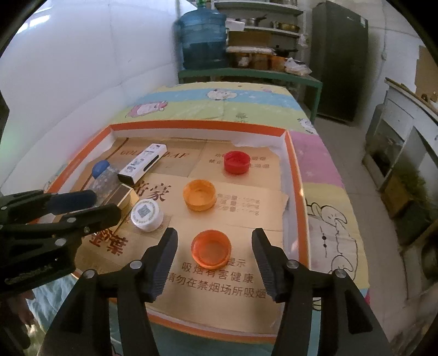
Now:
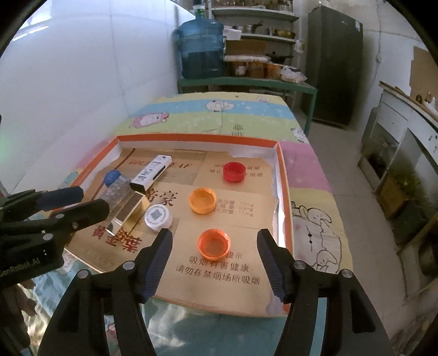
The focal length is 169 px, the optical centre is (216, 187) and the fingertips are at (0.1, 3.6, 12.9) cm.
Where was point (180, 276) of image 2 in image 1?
[171, 286]
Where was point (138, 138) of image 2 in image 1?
[132, 126]
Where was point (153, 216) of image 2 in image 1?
[141, 213]
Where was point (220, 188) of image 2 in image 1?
[221, 181]
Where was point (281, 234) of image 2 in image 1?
[292, 236]
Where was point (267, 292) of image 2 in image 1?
[274, 307]
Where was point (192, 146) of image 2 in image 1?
[191, 135]
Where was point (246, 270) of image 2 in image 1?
[250, 281]
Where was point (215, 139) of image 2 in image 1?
[216, 126]
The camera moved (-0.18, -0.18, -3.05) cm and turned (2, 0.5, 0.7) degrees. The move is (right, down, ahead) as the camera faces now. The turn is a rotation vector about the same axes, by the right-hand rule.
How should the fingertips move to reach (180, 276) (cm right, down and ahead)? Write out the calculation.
Same point in image 1: (171, 286)
Lens distortion: too large to triangulate
Estimated depth: about 13.8 cm
Right of the camera: about -3.2 cm
Down from the camera: about 8.2 cm
Offset = (right, down, depth) - fingertips = (-3.2, 8.2, 13.8) - (0.1, 3.6, 12.9) = (-3.3, 4.6, 0.9) cm
Between the fingers? no
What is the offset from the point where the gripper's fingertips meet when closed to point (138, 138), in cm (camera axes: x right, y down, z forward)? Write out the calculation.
Same point in image 1: (132, 126)
Lens distortion: too large to triangulate
Estimated depth: about 27.9 cm
Right of the camera: about -14.3 cm
Down from the camera: about -9.1 cm
Offset = (right, down, depth) - fingertips = (-14.3, -9.1, 27.9) - (0.1, 3.6, 12.9) = (-14.4, -12.7, 15.0) cm
Between the fingers? no
